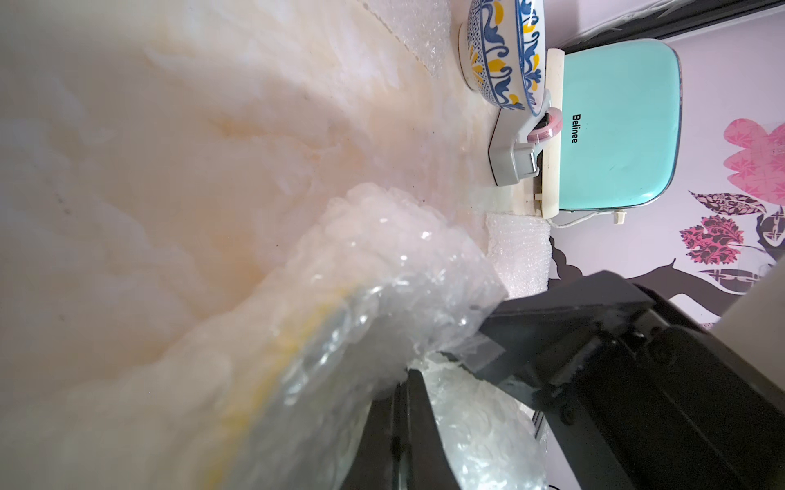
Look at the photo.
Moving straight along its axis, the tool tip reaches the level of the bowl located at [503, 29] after 17cm.
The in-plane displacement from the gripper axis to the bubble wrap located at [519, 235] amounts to 19cm right and 10cm down.
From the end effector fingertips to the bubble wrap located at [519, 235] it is 38cm.
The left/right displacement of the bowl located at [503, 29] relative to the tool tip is 8cm right.
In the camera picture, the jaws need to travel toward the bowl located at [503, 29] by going up.
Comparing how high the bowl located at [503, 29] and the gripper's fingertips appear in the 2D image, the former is higher.
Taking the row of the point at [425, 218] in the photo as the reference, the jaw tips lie below it.
